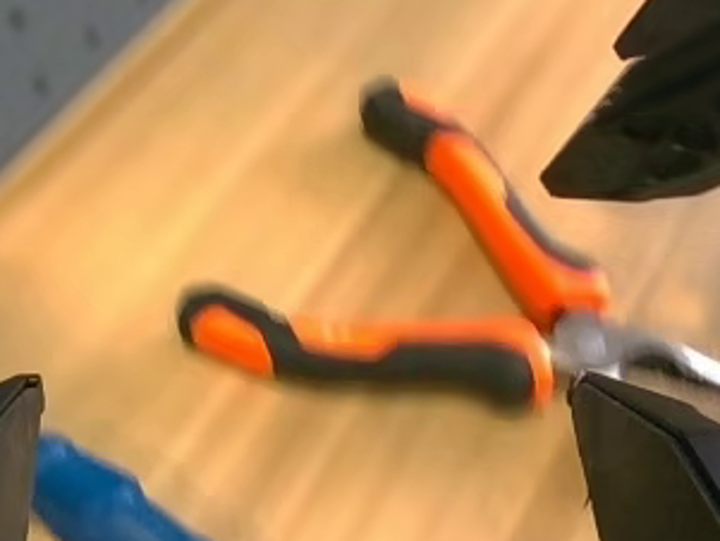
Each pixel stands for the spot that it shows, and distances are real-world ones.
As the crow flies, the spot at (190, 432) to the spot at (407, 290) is 7.9 cm.
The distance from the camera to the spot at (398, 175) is 31.6 cm.
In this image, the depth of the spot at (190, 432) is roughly 25.6 cm.
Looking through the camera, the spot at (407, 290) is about 28.9 cm away.
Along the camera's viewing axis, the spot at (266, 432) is 25.9 cm out.
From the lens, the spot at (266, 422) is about 26.1 cm away.
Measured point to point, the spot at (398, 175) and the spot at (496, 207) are 3.8 cm apart.
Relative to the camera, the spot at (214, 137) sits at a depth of 32.0 cm.
